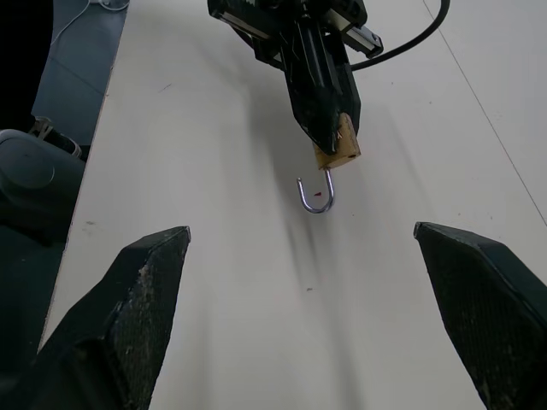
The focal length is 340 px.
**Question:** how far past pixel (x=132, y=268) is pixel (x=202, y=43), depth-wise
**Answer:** Approximately 245 millimeters.

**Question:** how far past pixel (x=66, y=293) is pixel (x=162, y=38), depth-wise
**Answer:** Approximately 110 millimeters.

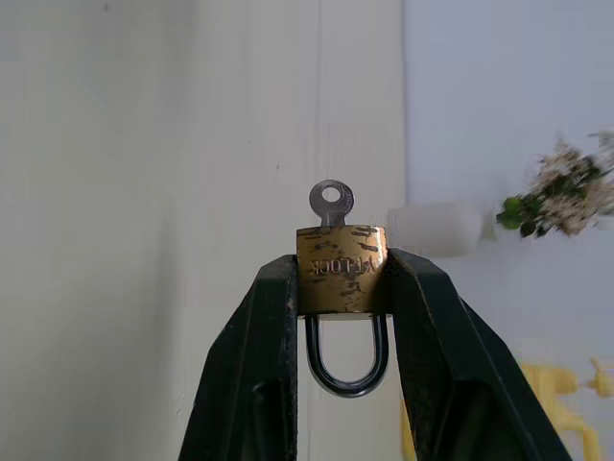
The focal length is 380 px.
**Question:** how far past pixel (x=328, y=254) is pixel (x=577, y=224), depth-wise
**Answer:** Approximately 430 millimeters.

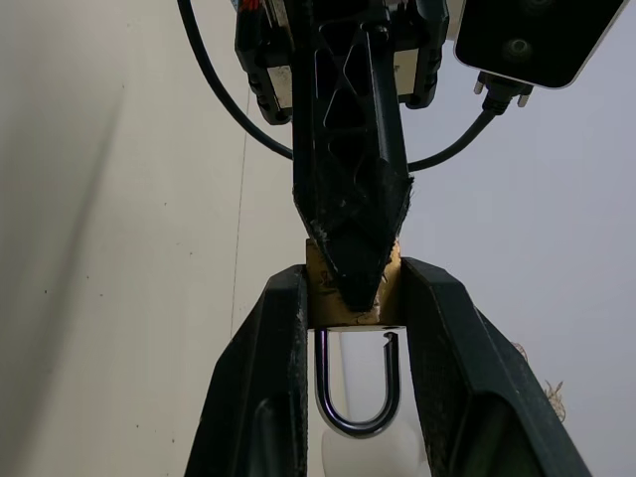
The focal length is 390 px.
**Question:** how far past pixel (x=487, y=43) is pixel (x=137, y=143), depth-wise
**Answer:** Approximately 166 millimeters.

